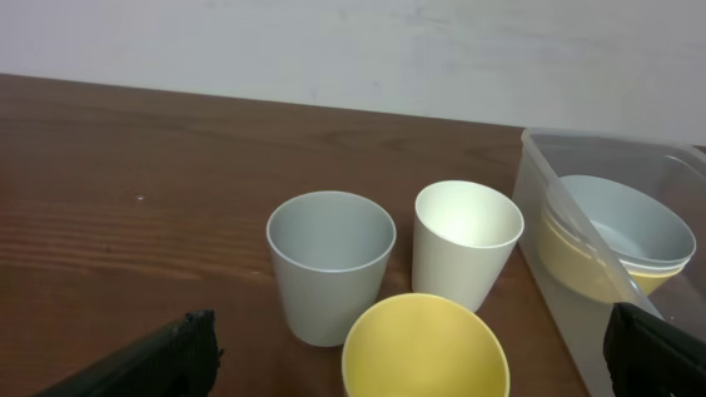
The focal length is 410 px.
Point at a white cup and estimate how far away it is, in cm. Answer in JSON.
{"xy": [329, 227], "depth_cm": 28.7}
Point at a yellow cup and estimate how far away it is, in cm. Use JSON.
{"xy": [423, 358], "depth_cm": 22.6}
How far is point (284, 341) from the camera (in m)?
0.274
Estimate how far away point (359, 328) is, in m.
0.195
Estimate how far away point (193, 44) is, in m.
0.541
